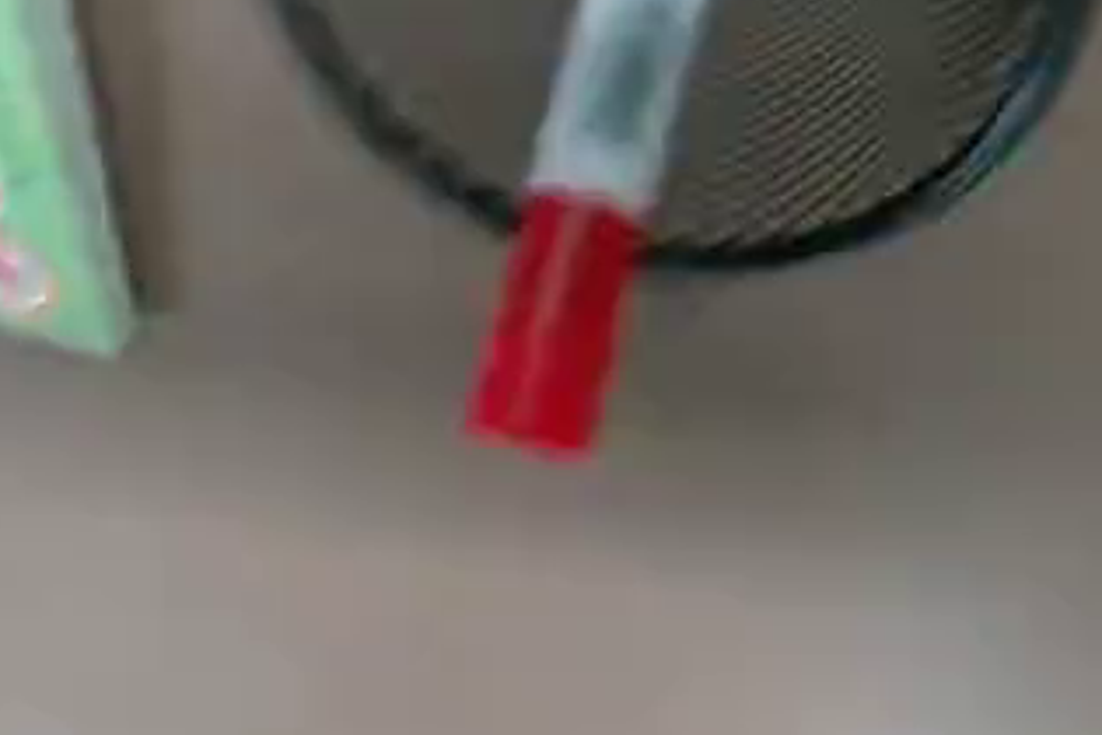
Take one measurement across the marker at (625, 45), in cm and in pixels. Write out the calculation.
Real size ≈ 1.9 cm
Edges: (567, 29), (691, 64)
Size in the image = √((691 − 567)² + (64 − 29)²) = 129 px
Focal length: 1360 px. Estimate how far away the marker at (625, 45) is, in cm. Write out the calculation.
Depth = focal length × real size / size in the image = 1360 × 1.9 / 129 = 20.0 cm
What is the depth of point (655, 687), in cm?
49.2
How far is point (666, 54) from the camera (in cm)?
19.9
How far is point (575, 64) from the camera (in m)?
0.202
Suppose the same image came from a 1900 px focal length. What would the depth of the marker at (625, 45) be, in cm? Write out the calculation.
Depth = focal length × real size / size in the image = 1900 × 1.9 / 129 = 28.0 cm
